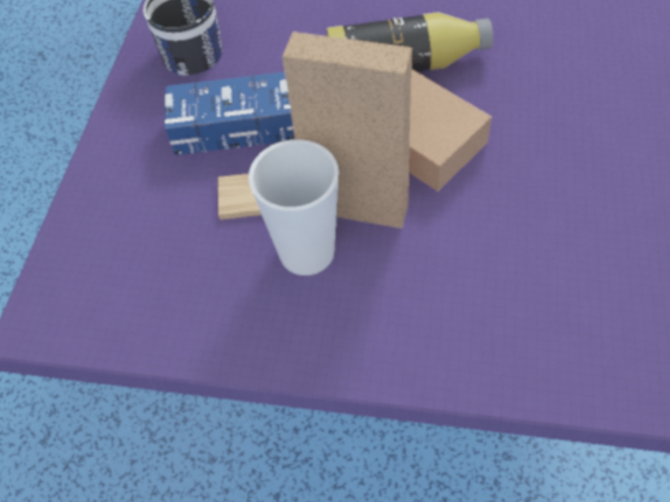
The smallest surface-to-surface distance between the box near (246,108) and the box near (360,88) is 6.1 cm.
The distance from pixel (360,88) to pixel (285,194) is 13.3 cm.
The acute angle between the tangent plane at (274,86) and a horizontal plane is 0°.
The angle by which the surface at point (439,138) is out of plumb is 90°.
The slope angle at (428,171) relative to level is 90°.
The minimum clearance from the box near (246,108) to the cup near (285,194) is 9.9 cm.
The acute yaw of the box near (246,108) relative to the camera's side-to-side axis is 6°.
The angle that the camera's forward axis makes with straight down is 32°.
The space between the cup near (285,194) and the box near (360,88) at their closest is 0.7 cm.
